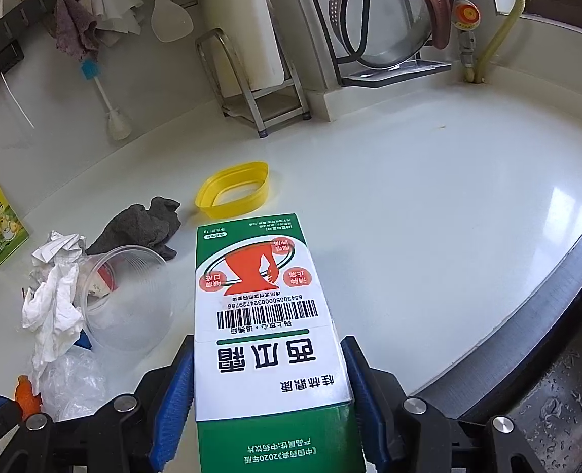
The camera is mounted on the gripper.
Which sits further from the lens, the spot at (530, 233) or the green-and-white carton at (268, 333)?
The spot at (530, 233).
How far are the spot at (517, 152) and the spot at (180, 169) from each other (cm)?
42.6cm.
In the actual world, the spot at (430, 367) is how far from the green-and-white carton at (268, 333) (cm)?
8.5cm.
